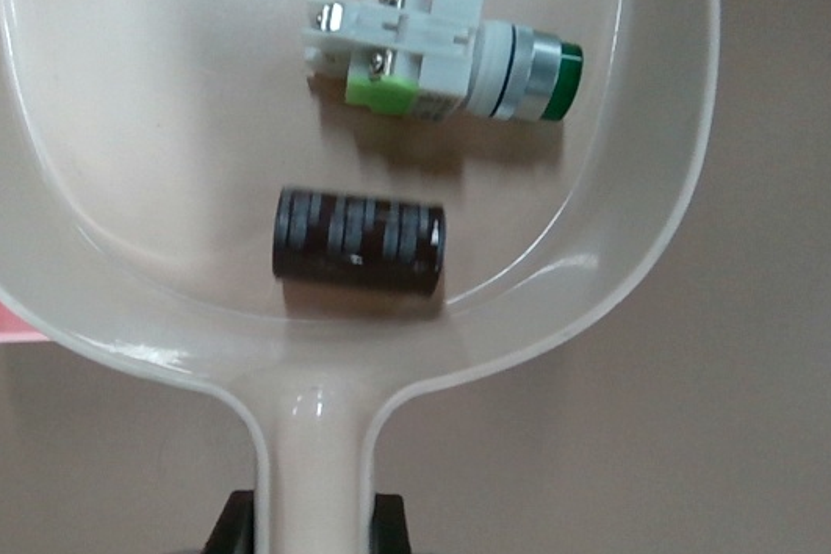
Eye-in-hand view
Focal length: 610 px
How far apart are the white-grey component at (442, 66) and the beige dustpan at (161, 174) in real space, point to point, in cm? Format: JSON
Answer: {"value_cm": 8.5}
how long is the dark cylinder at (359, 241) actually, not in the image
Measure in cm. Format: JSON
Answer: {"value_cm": 4.7}
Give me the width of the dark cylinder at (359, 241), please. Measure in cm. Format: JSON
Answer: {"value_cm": 2.6}
